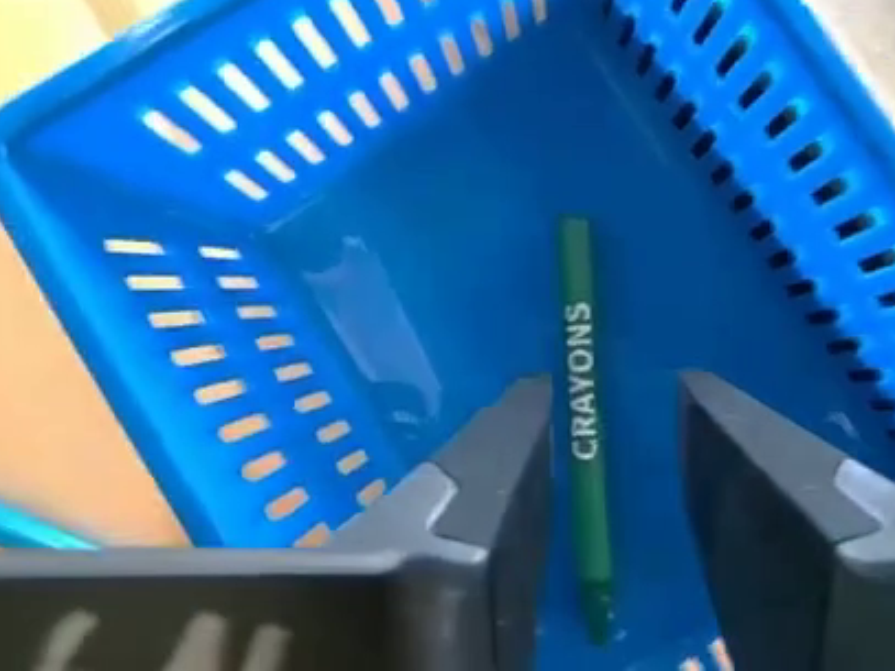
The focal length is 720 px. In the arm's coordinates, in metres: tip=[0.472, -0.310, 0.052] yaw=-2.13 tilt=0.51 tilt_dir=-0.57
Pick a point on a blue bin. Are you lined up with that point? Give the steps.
Blue bin: at (893, 355)
Going straight down, the gripper lands at: (604, 394)
Gap right in the image ≈ 0.050 m
Gap up in the image ≈ 0.008 m
Image right, in the arm's axes = (cos(yaw), sin(yaw)) = (cos(-2.13), sin(-2.13)) = (-0.531, -0.848)
Image up, in the arm's axes = (-sin(yaw), cos(yaw)) = (0.848, -0.531)
Move = gap right × image right + gap up × image up = 0.050 × (-0.531, -0.848) + 0.008 × (0.848, -0.531) = (-0.020, -0.047) m
New position = tip + move = (0.472, -0.310) + (-0.020, -0.047) = (0.452, -0.357) m
Length of the move = √((-0.020)² + (-0.047)²) = 0.051 m
Lined up (within 0.02 m)? 0.051 ≥ 0.02, so no
